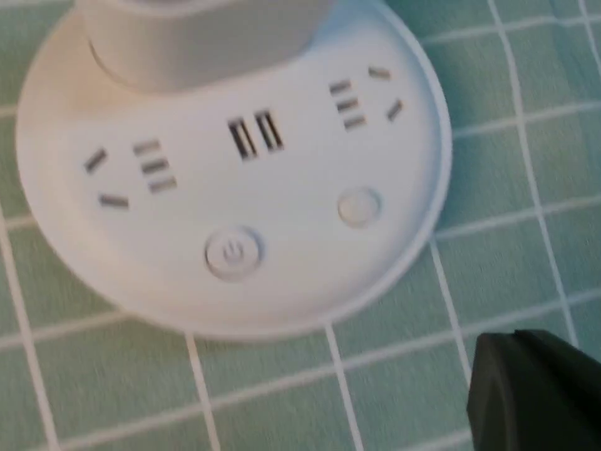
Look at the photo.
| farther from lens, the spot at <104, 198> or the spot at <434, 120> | the spot at <434, 120> |
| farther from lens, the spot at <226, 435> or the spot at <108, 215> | the spot at <226, 435> |
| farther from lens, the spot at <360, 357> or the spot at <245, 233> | the spot at <360, 357> |
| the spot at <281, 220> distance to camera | 172 millimetres |
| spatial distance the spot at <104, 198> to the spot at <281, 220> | 51 millimetres |
